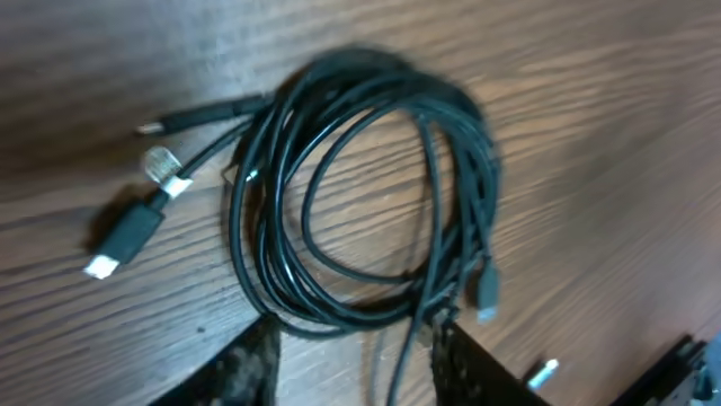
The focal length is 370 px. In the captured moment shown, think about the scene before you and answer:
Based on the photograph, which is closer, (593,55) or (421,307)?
(421,307)

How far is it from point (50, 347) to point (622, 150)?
348 mm

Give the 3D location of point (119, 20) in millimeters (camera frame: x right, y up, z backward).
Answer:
(-74, 56, -112)

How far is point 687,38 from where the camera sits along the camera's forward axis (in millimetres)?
276

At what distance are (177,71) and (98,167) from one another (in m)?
0.041

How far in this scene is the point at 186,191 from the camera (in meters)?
0.133

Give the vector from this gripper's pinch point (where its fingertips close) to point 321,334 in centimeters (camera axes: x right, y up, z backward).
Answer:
(-1.8, -2.9, -7.9)

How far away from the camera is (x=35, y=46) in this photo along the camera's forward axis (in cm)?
10.4

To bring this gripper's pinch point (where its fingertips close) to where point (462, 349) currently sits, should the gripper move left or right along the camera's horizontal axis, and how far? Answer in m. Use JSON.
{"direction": "right", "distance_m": 0.021}

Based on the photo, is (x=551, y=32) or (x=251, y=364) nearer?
(x=251, y=364)

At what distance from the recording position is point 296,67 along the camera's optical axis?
0.141 meters

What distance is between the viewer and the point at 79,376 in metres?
0.131

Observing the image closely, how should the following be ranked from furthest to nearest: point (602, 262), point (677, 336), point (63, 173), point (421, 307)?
point (677, 336)
point (602, 262)
point (421, 307)
point (63, 173)

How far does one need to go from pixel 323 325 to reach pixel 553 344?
0.715 ft

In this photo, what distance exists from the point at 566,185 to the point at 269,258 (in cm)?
20.5

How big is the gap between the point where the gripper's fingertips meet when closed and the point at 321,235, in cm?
7.5

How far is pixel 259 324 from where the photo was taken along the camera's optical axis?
0.274 feet

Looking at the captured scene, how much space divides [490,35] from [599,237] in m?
0.197

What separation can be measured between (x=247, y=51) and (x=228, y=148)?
36mm

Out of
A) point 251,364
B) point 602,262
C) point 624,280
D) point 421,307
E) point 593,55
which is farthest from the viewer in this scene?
point 624,280

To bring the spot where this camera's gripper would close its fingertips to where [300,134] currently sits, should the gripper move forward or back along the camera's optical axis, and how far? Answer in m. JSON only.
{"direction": "forward", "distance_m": 0.042}

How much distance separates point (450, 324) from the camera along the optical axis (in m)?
0.085

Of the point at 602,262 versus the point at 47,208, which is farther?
the point at 602,262

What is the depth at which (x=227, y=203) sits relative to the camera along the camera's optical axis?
141mm

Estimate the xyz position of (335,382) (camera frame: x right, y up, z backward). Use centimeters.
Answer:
(-1.4, -9.4, -19.2)

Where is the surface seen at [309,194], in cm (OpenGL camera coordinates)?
(-2.1, 0.4, -15.0)

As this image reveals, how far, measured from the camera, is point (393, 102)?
14.8cm
